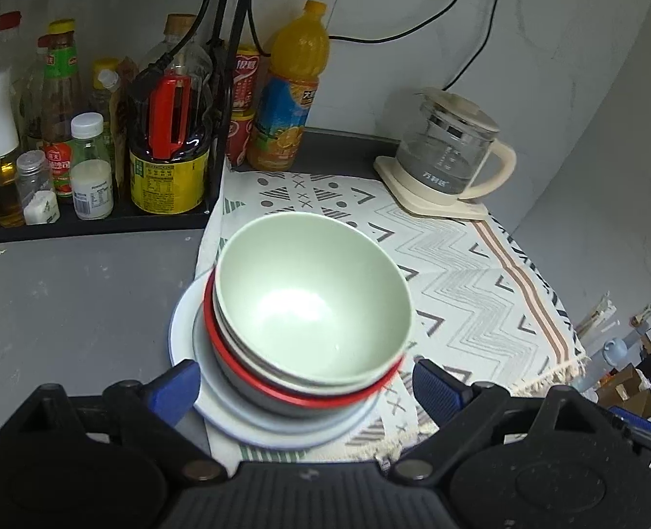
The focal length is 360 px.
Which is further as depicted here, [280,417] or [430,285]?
[430,285]

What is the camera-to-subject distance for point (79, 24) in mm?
325

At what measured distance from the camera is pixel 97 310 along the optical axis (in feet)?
1.061

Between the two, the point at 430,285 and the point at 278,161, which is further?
the point at 278,161

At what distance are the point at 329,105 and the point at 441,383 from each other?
598 mm

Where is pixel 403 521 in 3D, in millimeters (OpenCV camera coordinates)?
(13, 40, 45)

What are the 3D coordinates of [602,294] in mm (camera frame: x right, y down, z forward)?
(914, 88, 930)

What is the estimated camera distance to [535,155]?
36.93 inches

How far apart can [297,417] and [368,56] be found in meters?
0.574

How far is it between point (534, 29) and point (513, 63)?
0.349 feet

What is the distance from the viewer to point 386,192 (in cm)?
63.8

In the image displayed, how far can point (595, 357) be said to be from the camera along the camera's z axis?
0.773 metres

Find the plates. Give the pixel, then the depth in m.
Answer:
(234,420), 0.260 m

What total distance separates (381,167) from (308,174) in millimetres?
152

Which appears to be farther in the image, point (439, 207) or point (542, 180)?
point (542, 180)

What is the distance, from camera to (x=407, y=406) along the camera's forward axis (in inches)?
13.97

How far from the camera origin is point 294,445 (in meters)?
0.265

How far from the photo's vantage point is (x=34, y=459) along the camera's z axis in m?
0.047
